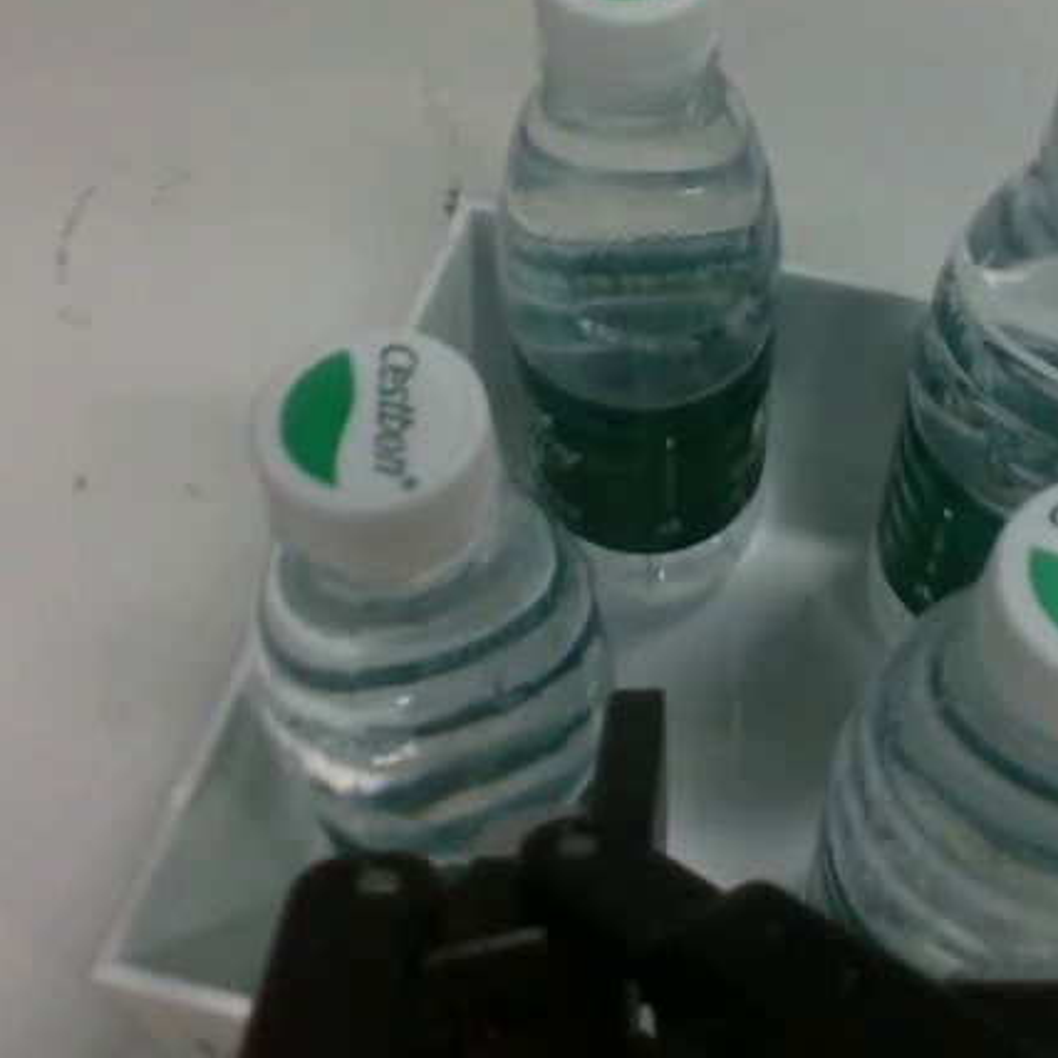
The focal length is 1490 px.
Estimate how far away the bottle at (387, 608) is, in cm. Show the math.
Actual size ≈ 5.4 cm
Opposite edges: (251, 683), (549, 520)
Apparent size = sqrt((549 - 251)^2 + (683 - 520)^2) = 340 px
Distance from the camera = focal length * actual size / apparent size = 1490 * 5.4 / 340 = 23.7 cm
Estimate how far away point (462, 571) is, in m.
0.215
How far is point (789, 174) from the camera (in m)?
0.495
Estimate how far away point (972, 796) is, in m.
0.216
